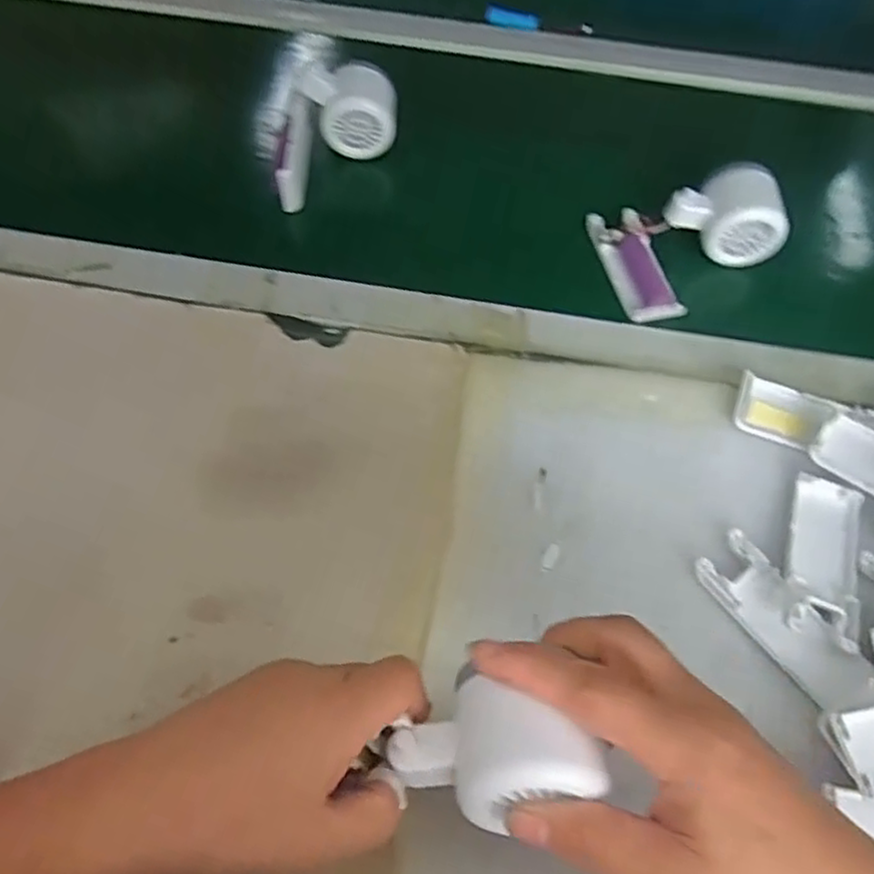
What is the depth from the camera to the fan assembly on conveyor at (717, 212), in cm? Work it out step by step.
Edges: (606, 275), (787, 212)
Actual span parallel to the image plane ≈ 14.1 cm
Span in the image = √((787 − 606)² + (275 − 212)²) = 192 px
Focal length ≈ 690 px
Depth = focal length × actual span ÷ span in the image = 690 × 14.1 ÷ 192 = 50.7 cm
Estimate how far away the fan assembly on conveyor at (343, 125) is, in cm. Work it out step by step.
Edges: (298, 34), (298, 212)
Actual span parallel to the image plane ≈ 14.1 cm
Span in the image = 212 − 34 = 178 px
Depth = focal length × actual span ÷ span in the image = 690 × 14.1 ÷ 178 = 54.7 cm
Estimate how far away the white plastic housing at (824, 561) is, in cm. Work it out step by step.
Edges: (853, 489), (848, 647)
Actual span parallel to the image plane ≈ 9.2 cm
Span in the image = √((853 − 848)² + (647 − 489)²) = 158 px
Depth = focal length × actual span ÷ span in the image = 690 × 9.2 ÷ 158 = 40.2 cm
